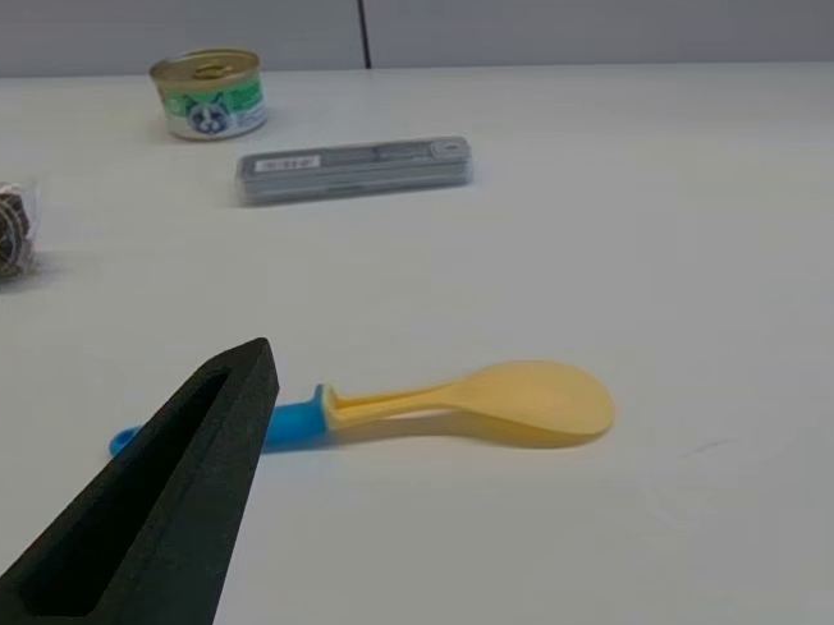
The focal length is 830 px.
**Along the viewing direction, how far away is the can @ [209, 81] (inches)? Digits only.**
22.5

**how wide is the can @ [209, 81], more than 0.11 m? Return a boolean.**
false

